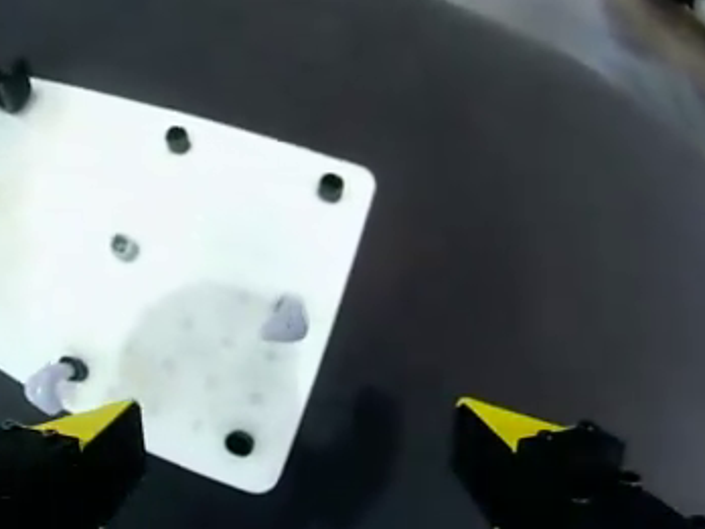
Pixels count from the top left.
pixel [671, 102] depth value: 54 in
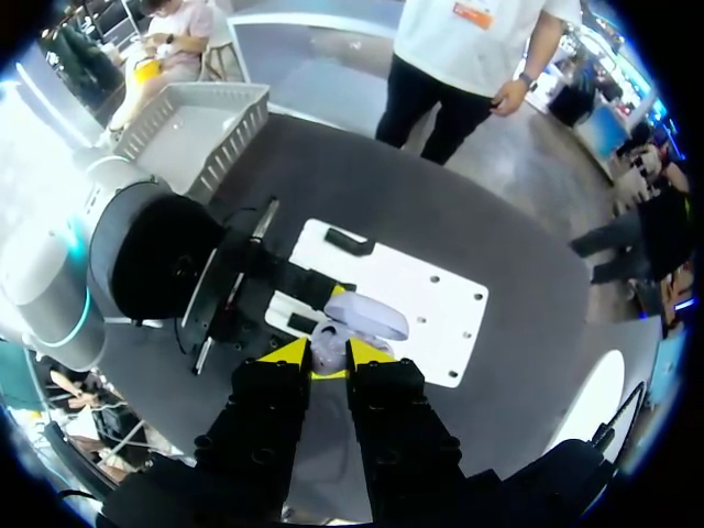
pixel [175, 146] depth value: 15 in
